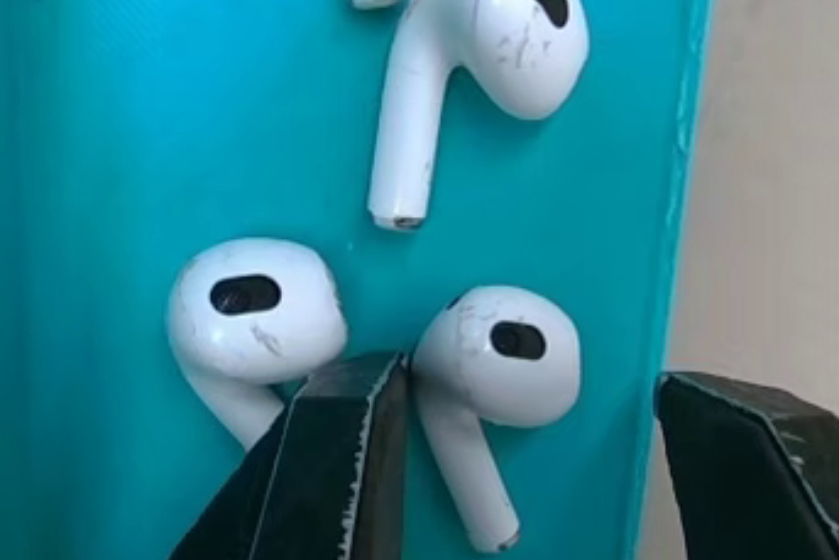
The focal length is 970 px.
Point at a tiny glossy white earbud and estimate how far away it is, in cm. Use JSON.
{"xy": [253, 319], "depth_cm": 8.8}
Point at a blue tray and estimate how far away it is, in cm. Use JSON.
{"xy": [128, 69], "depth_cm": 9.4}
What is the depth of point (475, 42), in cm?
8.7
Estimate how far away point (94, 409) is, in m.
0.10
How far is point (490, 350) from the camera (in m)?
0.10
